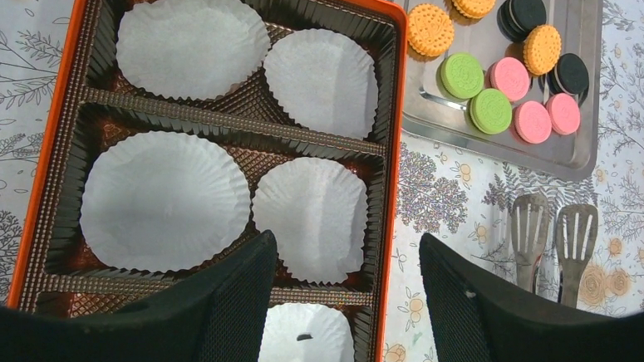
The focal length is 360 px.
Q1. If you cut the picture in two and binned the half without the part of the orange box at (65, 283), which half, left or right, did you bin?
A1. right

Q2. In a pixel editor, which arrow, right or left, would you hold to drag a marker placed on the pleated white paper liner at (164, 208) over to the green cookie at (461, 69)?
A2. right

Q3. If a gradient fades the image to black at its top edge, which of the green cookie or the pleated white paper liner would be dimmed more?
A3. the green cookie

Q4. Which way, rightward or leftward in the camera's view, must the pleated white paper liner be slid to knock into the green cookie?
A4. rightward

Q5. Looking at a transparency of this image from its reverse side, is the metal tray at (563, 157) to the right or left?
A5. left

